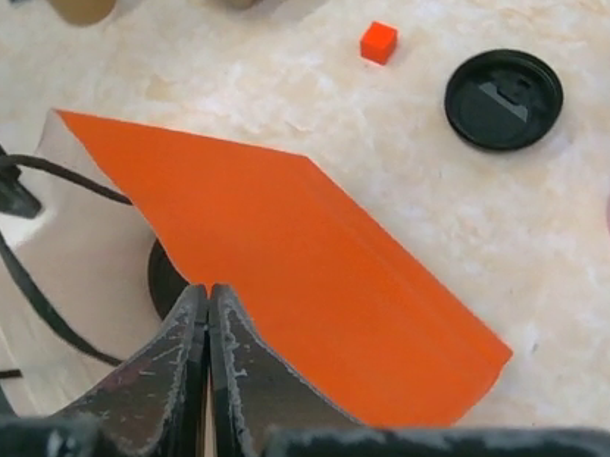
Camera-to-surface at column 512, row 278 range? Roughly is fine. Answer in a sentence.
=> From where the picture was taken, the surface at column 512, row 278 is about 21 in away.
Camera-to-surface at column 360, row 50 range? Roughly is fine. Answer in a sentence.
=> From where the picture was taken, the surface at column 360, row 50 is about 24 in away.
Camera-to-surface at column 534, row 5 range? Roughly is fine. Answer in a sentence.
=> From where the picture was taken, the surface at column 534, row 5 is about 24 in away.
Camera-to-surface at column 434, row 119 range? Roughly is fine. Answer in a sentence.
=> From where the picture was taken, the surface at column 434, row 119 is about 23 in away.
